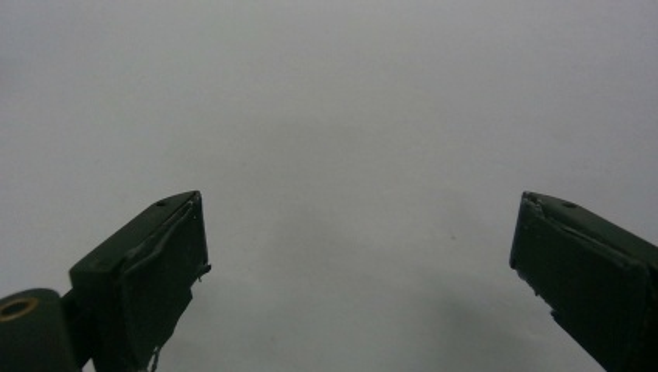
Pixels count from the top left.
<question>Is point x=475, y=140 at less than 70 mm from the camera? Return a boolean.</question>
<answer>false</answer>
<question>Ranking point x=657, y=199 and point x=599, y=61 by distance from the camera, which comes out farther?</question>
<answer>point x=599, y=61</answer>
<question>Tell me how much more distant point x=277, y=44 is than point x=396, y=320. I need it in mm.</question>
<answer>81</answer>
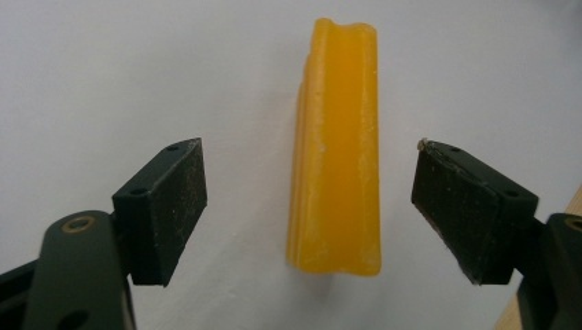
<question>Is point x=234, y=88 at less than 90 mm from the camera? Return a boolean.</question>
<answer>false</answer>
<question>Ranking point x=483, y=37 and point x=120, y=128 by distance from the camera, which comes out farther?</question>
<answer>point x=483, y=37</answer>
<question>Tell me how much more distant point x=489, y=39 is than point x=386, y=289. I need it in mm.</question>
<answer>59</answer>
